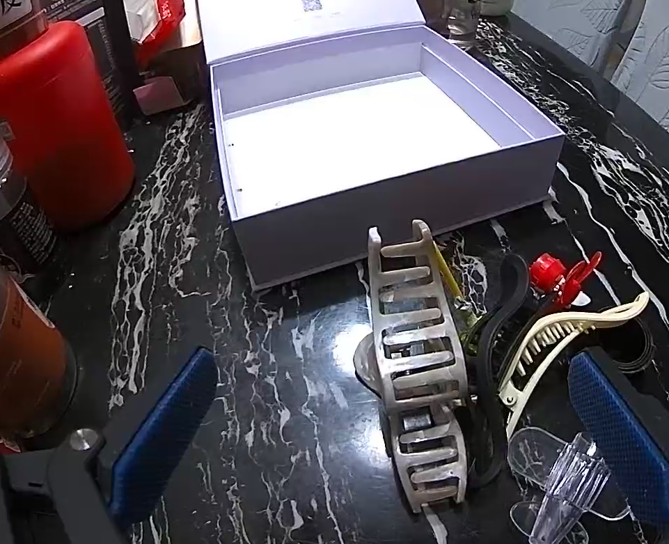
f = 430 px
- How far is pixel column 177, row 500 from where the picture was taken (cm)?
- 18.6 centimetres
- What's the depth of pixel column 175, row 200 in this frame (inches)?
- 12.8 inches
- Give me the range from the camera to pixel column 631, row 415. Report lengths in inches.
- 2.8 inches
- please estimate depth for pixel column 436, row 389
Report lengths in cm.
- 16.5 centimetres
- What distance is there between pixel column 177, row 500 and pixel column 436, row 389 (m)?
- 0.142 metres
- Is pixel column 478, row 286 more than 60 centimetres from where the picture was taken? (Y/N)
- N
